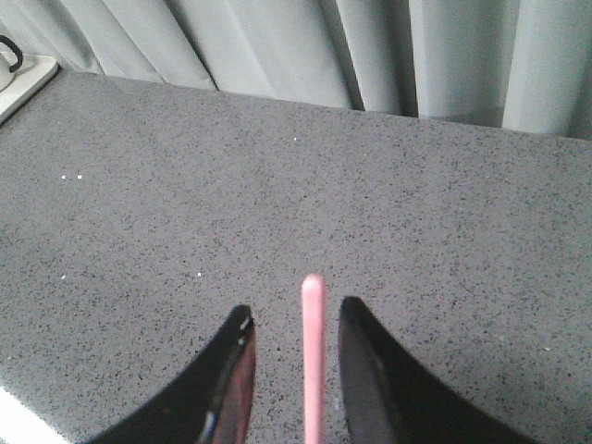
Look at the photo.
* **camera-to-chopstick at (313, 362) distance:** 19.8 centimetres
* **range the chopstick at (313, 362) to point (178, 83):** 53.0 centimetres
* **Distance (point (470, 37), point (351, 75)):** 12.9 centimetres
